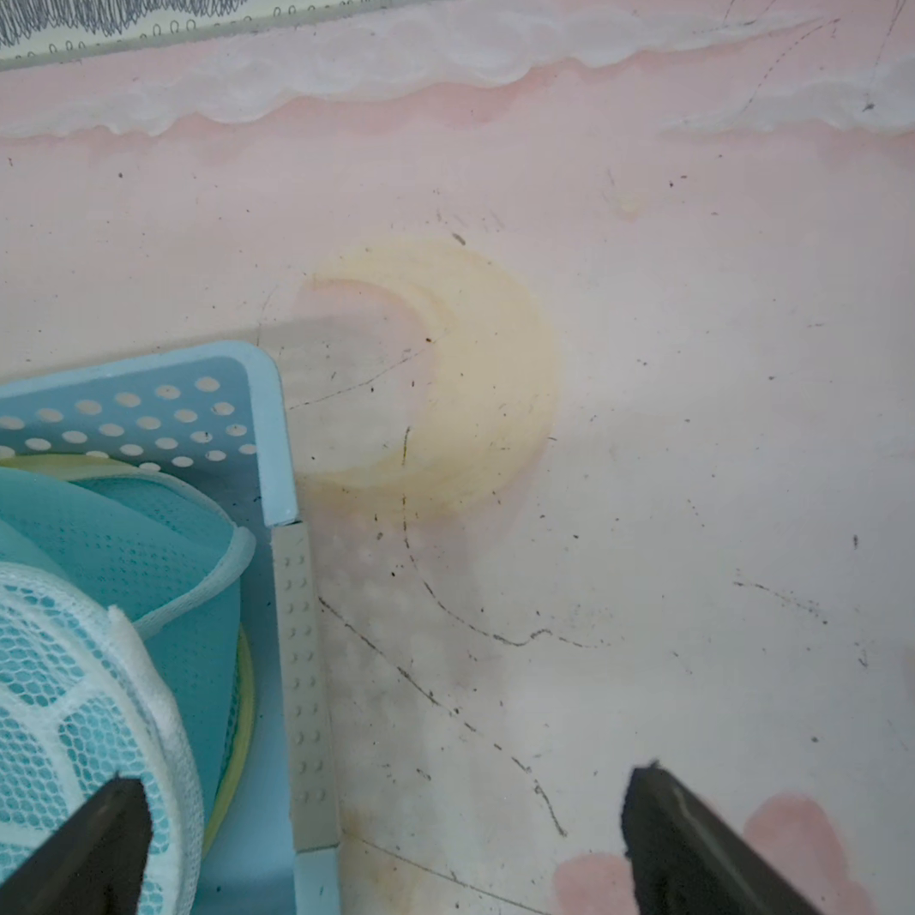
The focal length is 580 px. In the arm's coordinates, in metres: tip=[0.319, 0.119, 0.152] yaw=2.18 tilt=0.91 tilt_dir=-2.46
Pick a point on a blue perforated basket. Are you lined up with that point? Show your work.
Blue perforated basket: pixel (184, 413)
Spot straight below the gripper: (418, 784)
Error right in the picture ≈ -0.087 m
Error up in the picture ≈ 0.122 m
Picture right, in the arm's axes = (cos(yaw), sin(yaw)) = (cos(2.18), sin(2.18)) = (-0.572, 0.820)
Picture up, in the arm's axes = (-sin(yaw), cos(yaw)) = (-0.820, -0.572)
Move = error right * picture right + error up * picture up = -0.087 * (-0.572, 0.820) + 0.122 * (-0.820, -0.572) = (-0.050, -0.141) m
Target = tip + move = (0.319, 0.119) + (-0.050, -0.141) = (0.269, -0.022) m
Length of the move = sqrt((-0.050)^2 + (-0.141)^2) = 0.150 m
Lined up (within 0.02 m)? 0.150 >= 0.02, so no
